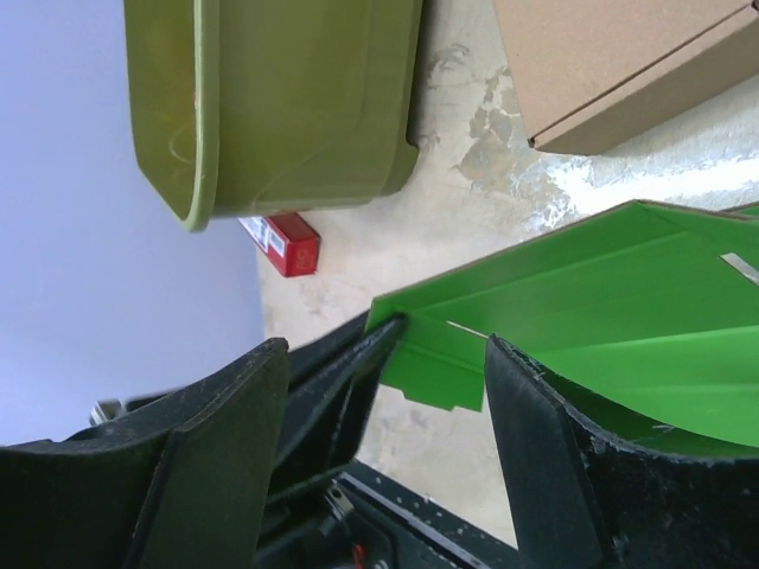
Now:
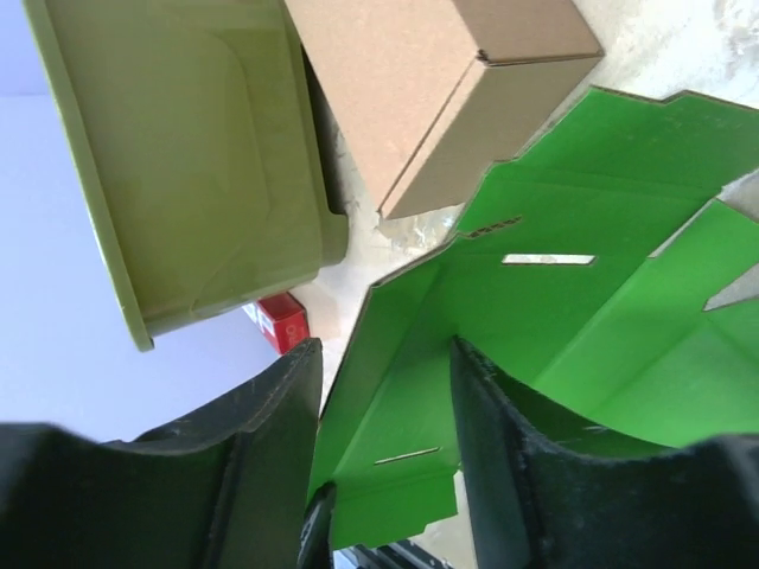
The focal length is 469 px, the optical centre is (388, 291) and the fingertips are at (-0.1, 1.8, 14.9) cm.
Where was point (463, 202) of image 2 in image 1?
[597, 154]
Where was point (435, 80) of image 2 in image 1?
[678, 19]
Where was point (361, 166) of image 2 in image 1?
[522, 92]
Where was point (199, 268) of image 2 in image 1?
[279, 159]
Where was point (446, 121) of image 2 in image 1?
[675, 62]
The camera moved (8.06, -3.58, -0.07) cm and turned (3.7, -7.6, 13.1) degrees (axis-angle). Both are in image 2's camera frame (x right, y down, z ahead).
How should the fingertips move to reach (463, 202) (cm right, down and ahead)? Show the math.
Match in image 1: (597, 154)
Lens distortion: small
Without the rotation = (597, 154) rotated by (-3.7, 7.6, -13.1) degrees = (635, 126)
Disparity in x = 635 - 463 = 172 px
Pixels from centre = 635 - 388 = 247 px
Depth = (focal length * move right - pixels from centre * move ahead) / disparity = (469 * 8.06 - 247 * (-0.07)) / 172 = (3780.14 - (-17.29)) / 172 = 3797.43 / 172 = 22.1 cm
Right of the camera = (x - centre x) * depth / focal length = (463 - 388) * 22.1 / 469 = 3.5 cm
Down from the camera = (y - centre y) * depth / focal length = (202 - 291) * 22.1 / 469 = -4.2 cm
From the fingertips = (right, down, depth) - fingertips = (3.5, -4.2, 22.1) - (-0.1, 1.8, 14.9) = (3.6, -6.0, 7.2) cm
Between the fingers? no
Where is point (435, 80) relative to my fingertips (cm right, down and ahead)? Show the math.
Match in image 1: (678, 19)
Lens distortion: small
Without the rotation = (678, 19) rotated by (-3.7, 7.6, -13.1) degrees = (685, -31)
Disparity in x = 685 - 435 = 250 px
Pixels from centre = 685 - 388 = 297 px
Depth = (focal length * move right - pixels from centre * move ahead) / disparity = (469 * 8.06 - 297 * (-0.07)) / 250 = (3780.14 - (-20.79)) / 250 = 3800.93 / 250 = 15.2 cm
Right of the camera = (x - centre x) * depth / focal length = (435 - 388) * 15.2 / 469 = 1.5 cm
Down from the camera = (y - centre y) * depth / focal length = (80 - 291) * 15.2 / 469 = -6.8 cm
From the fingertips = (right, down, depth) - fingertips = (1.5, -6.8, 15.2) - (-0.1, 1.8, 14.9) = (1.6, -8.6, 0.3) cm
Between the fingers? no
